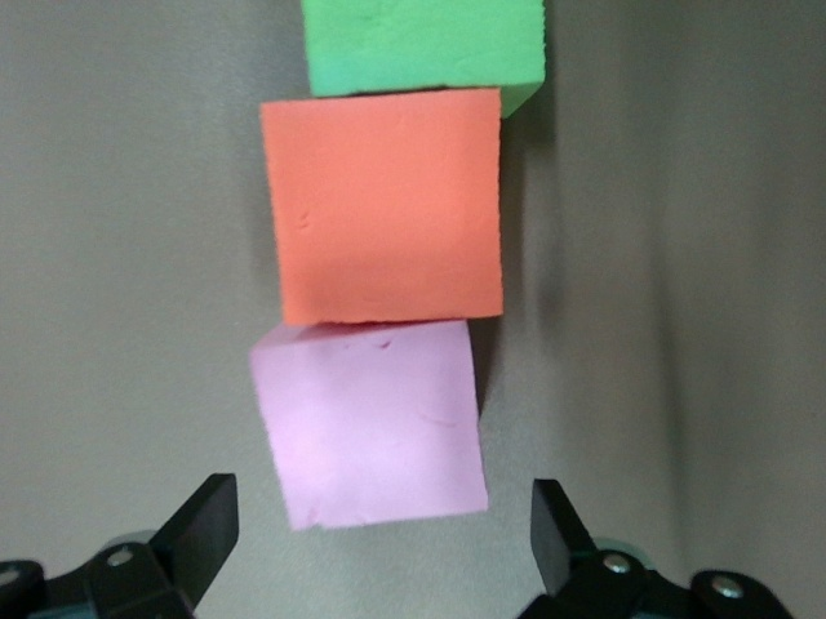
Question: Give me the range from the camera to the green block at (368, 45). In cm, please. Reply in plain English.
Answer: The distance from the camera to the green block at (368, 45) is 12.3 cm.

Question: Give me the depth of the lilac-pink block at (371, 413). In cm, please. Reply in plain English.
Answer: The distance between the lens and the lilac-pink block at (371, 413) is 13.9 cm.

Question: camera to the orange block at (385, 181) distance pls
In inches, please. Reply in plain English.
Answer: The estimated depth of the orange block at (385, 181) from the camera is 5.1 in.

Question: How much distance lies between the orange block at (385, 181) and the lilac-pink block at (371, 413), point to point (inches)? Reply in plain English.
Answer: Measured point to point, the orange block at (385, 181) and the lilac-pink block at (371, 413) are 2.5 in apart.

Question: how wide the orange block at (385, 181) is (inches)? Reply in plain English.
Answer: The orange block at (385, 181) is roughly 2.3 in across.

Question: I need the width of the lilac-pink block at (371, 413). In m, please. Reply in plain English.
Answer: The width across the lilac-pink block at (371, 413) works out to 0.059 m.

